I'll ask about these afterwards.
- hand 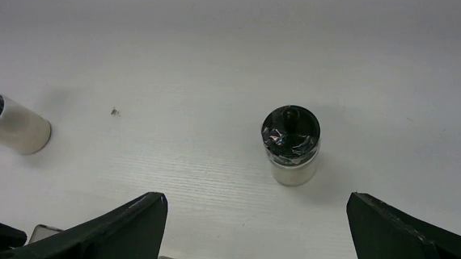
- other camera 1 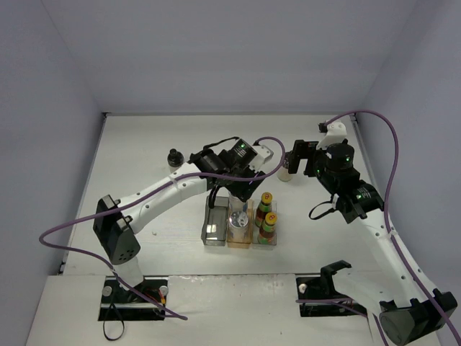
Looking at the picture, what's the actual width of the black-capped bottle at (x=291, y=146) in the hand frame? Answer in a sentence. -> The black-capped bottle at (x=291, y=146) in the hand frame measures 56 mm across.
